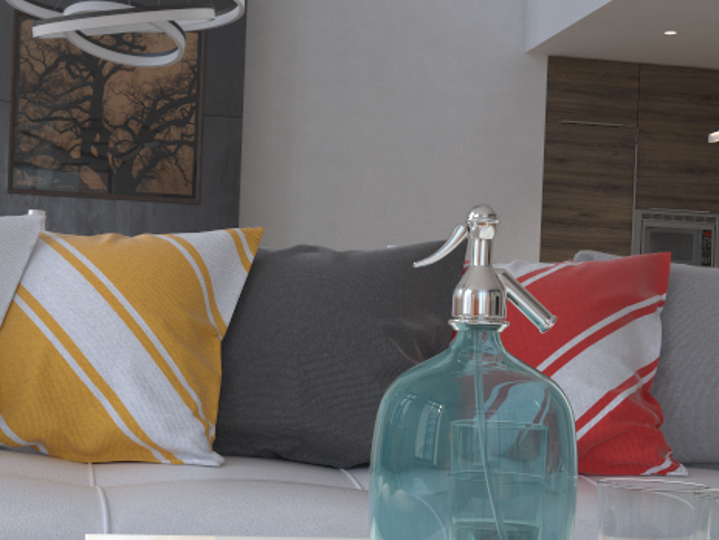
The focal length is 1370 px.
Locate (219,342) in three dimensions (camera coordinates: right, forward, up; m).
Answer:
(-0.23, 2.28, -0.12)

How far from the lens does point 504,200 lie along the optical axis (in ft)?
27.7

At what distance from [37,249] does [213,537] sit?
1243mm

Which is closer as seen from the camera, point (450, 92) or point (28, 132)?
point (28, 132)

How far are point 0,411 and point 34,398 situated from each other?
69 mm

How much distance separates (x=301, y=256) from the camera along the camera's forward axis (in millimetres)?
2428

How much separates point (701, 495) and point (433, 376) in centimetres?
20

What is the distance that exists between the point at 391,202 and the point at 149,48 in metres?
1.70

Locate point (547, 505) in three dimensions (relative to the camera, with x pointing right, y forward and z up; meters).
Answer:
(0.11, 0.82, -0.14)

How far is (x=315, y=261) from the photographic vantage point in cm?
241

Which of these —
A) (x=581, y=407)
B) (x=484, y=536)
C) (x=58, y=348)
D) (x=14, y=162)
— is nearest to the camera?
(x=484, y=536)

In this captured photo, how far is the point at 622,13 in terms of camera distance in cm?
751

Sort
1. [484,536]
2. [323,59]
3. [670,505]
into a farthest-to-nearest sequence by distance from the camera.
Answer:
1. [323,59]
2. [670,505]
3. [484,536]

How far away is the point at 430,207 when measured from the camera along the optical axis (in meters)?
8.33

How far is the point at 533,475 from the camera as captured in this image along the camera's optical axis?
81 centimetres

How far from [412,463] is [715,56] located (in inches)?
317

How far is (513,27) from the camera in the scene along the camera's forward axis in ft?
27.9

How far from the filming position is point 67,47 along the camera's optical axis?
7550 mm

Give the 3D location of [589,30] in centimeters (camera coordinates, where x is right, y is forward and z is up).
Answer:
(128, 790, 133)

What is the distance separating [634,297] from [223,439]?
2.58 ft

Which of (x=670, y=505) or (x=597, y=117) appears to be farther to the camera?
(x=597, y=117)

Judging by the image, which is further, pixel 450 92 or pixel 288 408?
pixel 450 92

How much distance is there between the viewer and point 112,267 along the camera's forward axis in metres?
2.27
